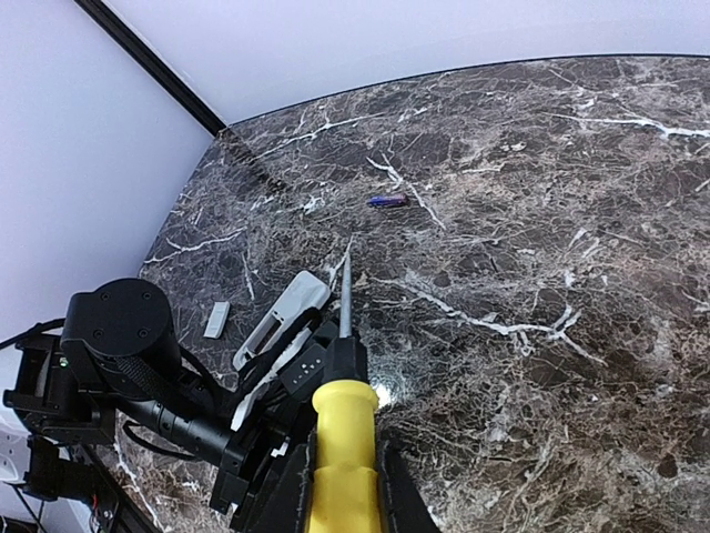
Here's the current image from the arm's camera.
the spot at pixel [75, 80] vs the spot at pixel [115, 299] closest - the spot at pixel [115, 299]
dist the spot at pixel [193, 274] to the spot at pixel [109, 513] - 38.5 cm
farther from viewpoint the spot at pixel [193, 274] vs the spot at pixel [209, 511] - the spot at pixel [193, 274]
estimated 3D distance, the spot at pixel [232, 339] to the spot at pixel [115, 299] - 25.1 cm
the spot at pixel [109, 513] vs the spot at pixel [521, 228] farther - the spot at pixel [109, 513]
